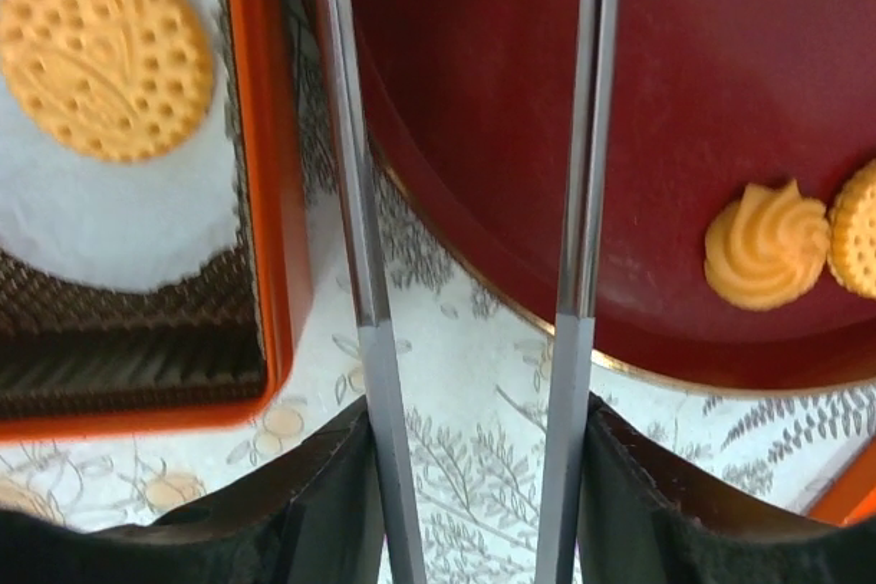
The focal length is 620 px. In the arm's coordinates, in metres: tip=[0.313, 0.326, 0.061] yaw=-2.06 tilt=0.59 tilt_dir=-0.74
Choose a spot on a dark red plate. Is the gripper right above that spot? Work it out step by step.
Dark red plate: pixel (800, 72)
Spot straight below the gripper: (453, 329)
Error right in the picture ≈ 0.108 m
Error up in the picture ≈ 0.079 m
Picture right, in the arm's axes = (cos(yaw), sin(yaw)) = (cos(-2.06), sin(-2.06)) = (-0.470, -0.883)
Picture up, in the arm's axes = (-sin(yaw), cos(yaw)) = (0.883, -0.470)
Move = error right × picture right + error up × picture up = 0.108 × (-0.470, -0.883) + 0.079 × (0.883, -0.470) = (0.019, -0.132) m
New position = tip + move = (0.313, 0.326) + (0.019, -0.132) = (0.332, 0.194) m
Distance to move = √(0.019² + (-0.132)²) = 0.133 m
Lined up (within 0.02 m)? 0.133 ≥ 0.02, so no
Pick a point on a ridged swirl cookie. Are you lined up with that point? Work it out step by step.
Ridged swirl cookie: pixel (766, 237)
Spot straight below the gripper: (453, 329)
Error right in the picture ≈ 0.095 m
Error up in the picture ≈ 0.030 m
Picture right, in the arm's axes = (cos(yaw), sin(yaw)) = (cos(-2.06), sin(-2.06)) = (-0.470, -0.883)
Picture up, in the arm's axes = (-sin(yaw), cos(yaw)) = (0.883, -0.470)
Move = error right × picture right + error up × picture up = 0.095 × (-0.470, -0.883) + 0.030 × (0.883, -0.470) = (-0.018, -0.098) m
New position = tip + move = (0.313, 0.326) + (-0.018, -0.098) = (0.295, 0.228) m
Distance to move = √((-0.018)² + (-0.098)²) = 0.100 m
Lined up (within 0.02 m)? 0.100 ≥ 0.02, so no
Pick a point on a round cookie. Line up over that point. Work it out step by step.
Round cookie: pixel (102, 45)
Spot straight below the gripper: (453, 329)
Error right in the picture ≈ -0.084 m
Error up in the picture ≈ 0.082 m
Picture right, in the arm's axes = (cos(yaw), sin(yaw)) = (cos(-2.06), sin(-2.06)) = (-0.470, -0.883)
Picture up, in the arm's axes = (-sin(yaw), cos(yaw)) = (0.883, -0.470)
Move = error right × picture right + error up × picture up = -0.084 × (-0.470, -0.883) + 0.082 × (0.883, -0.470) = (0.112, 0.036) m
New position = tip + move = (0.313, 0.326) + (0.112, 0.036) = (0.425, 0.362) m
Distance to move = √(0.112² + 0.036²) = 0.118 m
Lined up before moving (within 0.02 m)? 0.118 ≥ 0.02, so no
